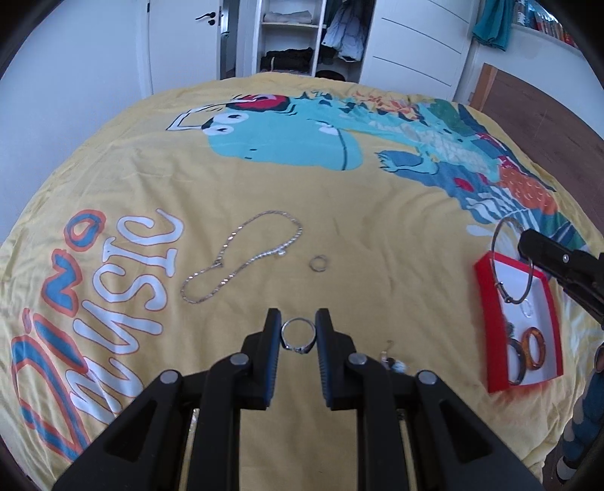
Depth reading at the surface at x=366, y=285 in cm? Leave out the unit.
=> 25.3
Would you say the surface at x=341, y=450 lies more than 28 cm from where the camera is? (yes/no)
=> No
What's the z-distance of the surface at x=285, y=390 from the camera in cm? Leave out the unit.
=> 17.6
